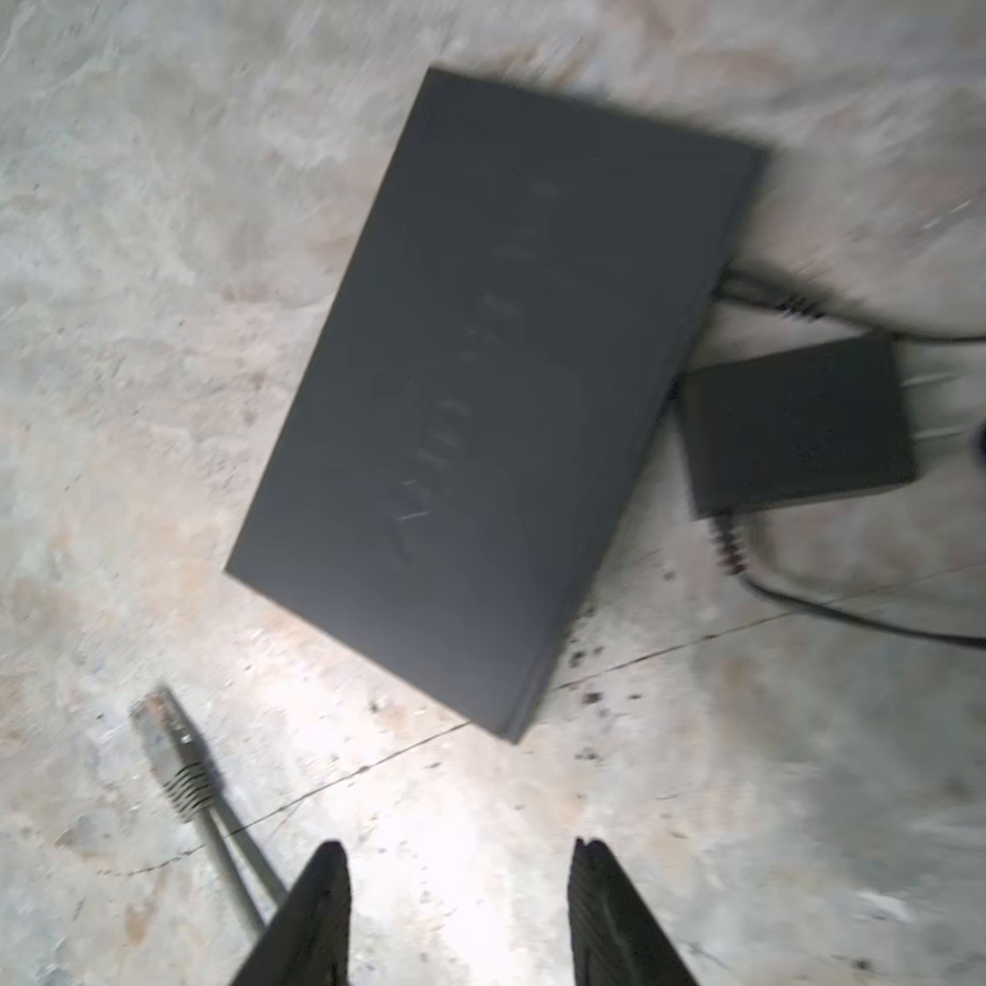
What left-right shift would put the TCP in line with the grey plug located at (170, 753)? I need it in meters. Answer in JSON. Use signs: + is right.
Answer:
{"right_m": -0.097}
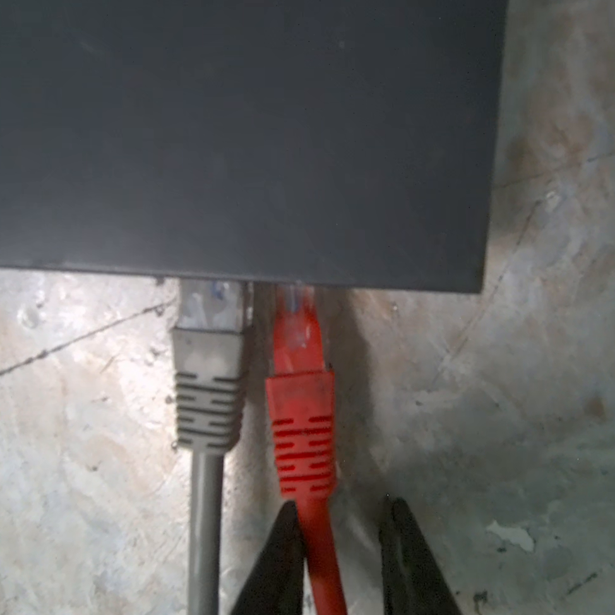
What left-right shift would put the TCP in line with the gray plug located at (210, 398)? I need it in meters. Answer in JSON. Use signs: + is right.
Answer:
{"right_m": -0.022}
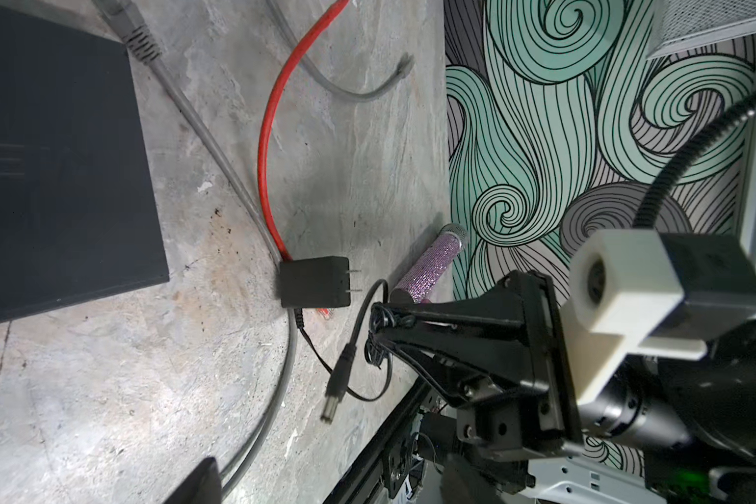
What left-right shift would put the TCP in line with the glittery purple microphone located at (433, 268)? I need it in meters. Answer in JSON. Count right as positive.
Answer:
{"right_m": 0.146}
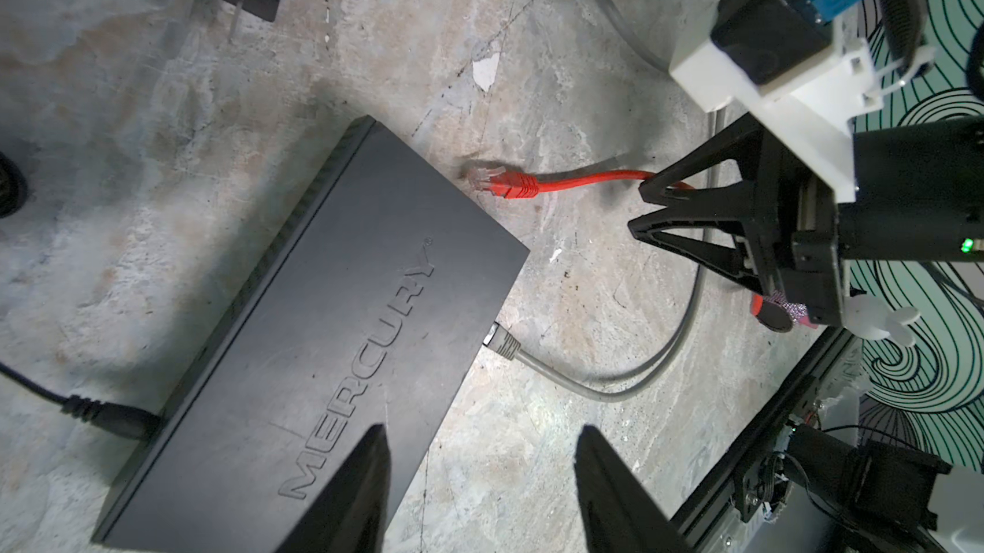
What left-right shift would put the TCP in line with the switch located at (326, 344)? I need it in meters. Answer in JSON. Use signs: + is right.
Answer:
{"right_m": -0.059}
